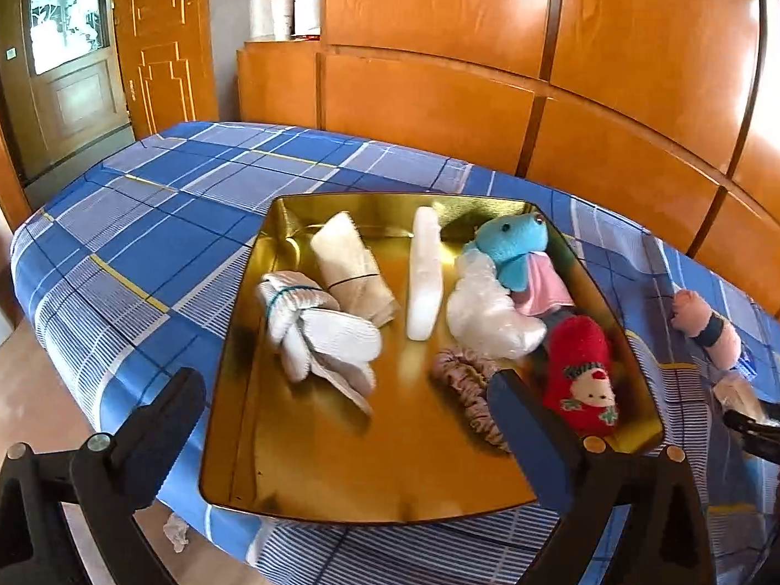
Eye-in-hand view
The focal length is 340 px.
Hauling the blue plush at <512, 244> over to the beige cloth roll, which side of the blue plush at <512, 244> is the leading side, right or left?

left

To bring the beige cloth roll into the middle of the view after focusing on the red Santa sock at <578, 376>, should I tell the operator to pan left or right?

left

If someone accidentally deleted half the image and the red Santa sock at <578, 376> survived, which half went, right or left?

left

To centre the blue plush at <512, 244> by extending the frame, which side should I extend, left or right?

right

